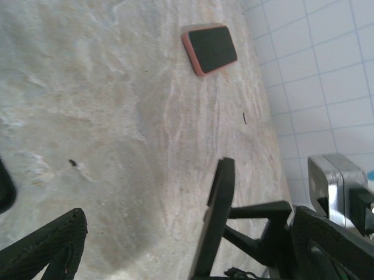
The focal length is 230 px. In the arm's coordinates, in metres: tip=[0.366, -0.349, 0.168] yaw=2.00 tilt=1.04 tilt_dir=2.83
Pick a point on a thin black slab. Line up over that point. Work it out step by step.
Thin black slab: pixel (217, 221)
Where the gripper would land: (52, 205)
Error right in the picture ≈ 0.044 m
Error up in the picture ≈ -0.007 m
Picture right, in the arm's axes = (cos(yaw), sin(yaw)) = (cos(2.00), sin(2.00)) = (-0.416, 0.909)
Picture up, in the arm's axes = (-sin(yaw), cos(yaw)) = (-0.909, -0.416)
Move = error right × picture right + error up × picture up = 0.044 × (-0.416, 0.909) + (-0.007) × (-0.909, -0.416) = (-0.012, 0.043) m
New position = tip + move = (0.366, -0.349) + (-0.012, 0.043) = (0.354, -0.306) m
Length of the move = √((-0.012)² + 0.043²) = 0.045 m
Lined up already (within 0.02 m)? 0.045 ≥ 0.02, so no
